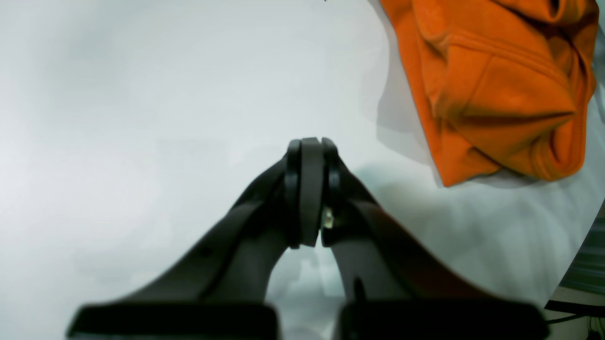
### the depth at the T-shirt at [496, 90]? Tell me briefly.
I'd say 133 millimeters.

### the depth at point [550, 270]? Tell me briefly.
I'd say 199 millimeters.

### the depth at point [248, 150]? Tell me briefly.
I'd say 173 millimeters.

### the depth at point [103, 267]? Tell me briefly.
I'd say 154 millimeters.

### the depth at point [79, 292]? Tell me briefly.
I'd say 151 millimeters.

### the depth at point [205, 204]? Tell me briefly.
I'd say 166 millimeters.

### how far is point [227, 152] from the T-shirt at [496, 90] in real life
Tell me briefly.
Roughly 159 millimeters in a straight line.

### 300 millimeters — is point [37, 147] closer than that to the camera? Return a boolean.
true

